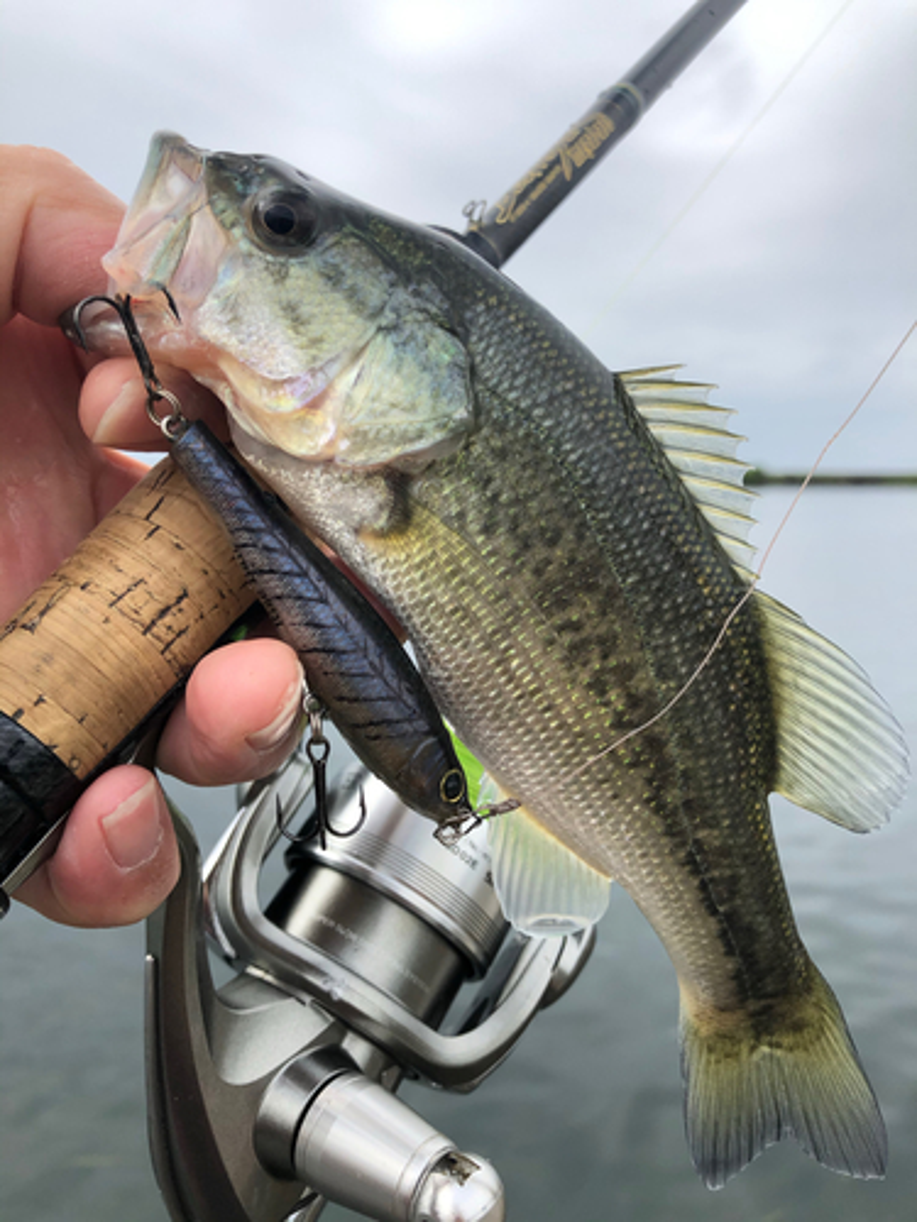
How wide is the largemouth bass located at 546,604 from the gripper's point of view in centimeters?
About 6.6cm.
please estimate depth for the largemouth bass located at 546,604
[centimeters]
About 18.3cm.
From this vantage point, how far off is the fishing lure located at 324,619 in centimeters?
About 16.6cm.
Determine the length of the fishing lure located at 324,619. [centimeters]
About 10.2cm.
Work out how long the largemouth bass located at 546,604 is. [centimeters]
About 21.8cm.
